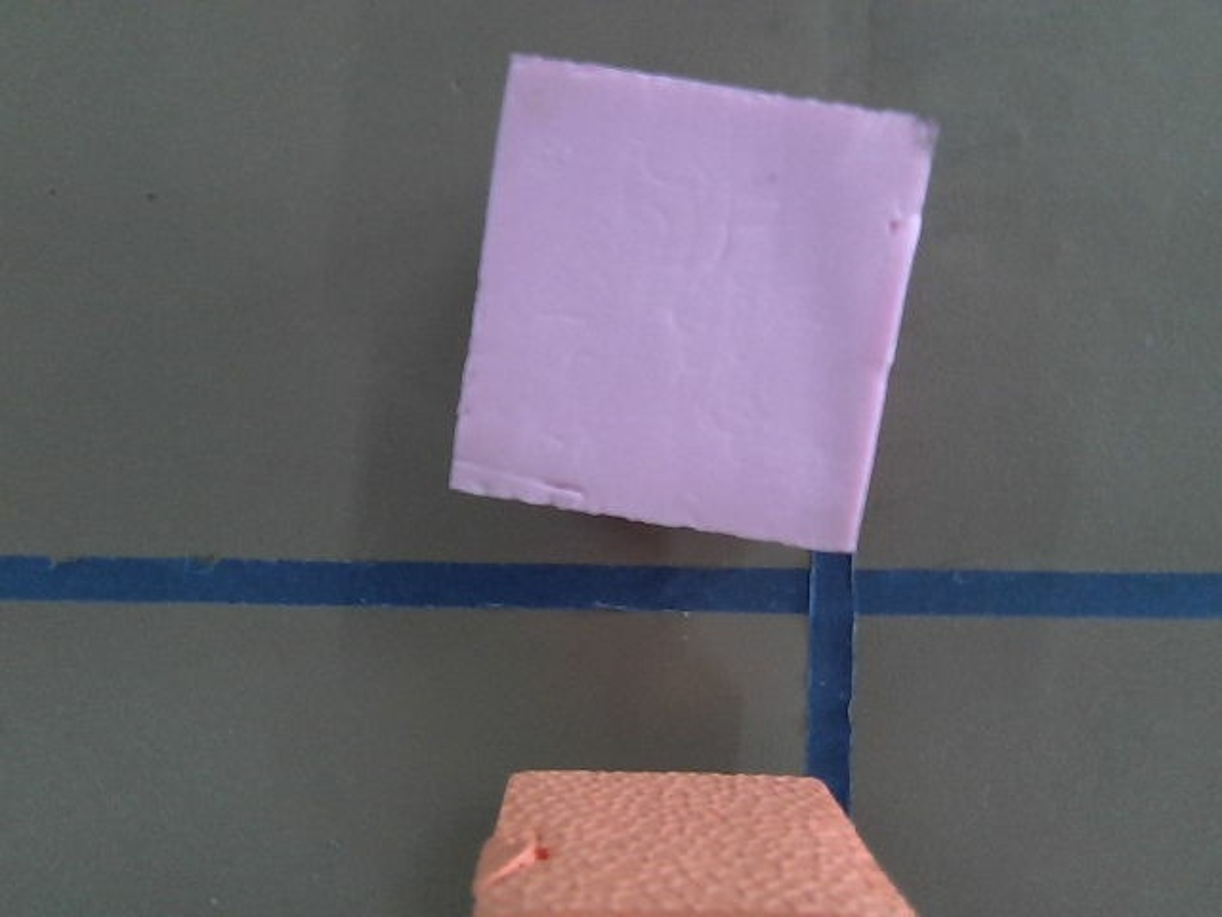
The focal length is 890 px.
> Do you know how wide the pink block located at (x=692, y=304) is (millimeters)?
About 61 mm.
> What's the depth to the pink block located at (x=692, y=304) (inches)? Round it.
About 5 in.
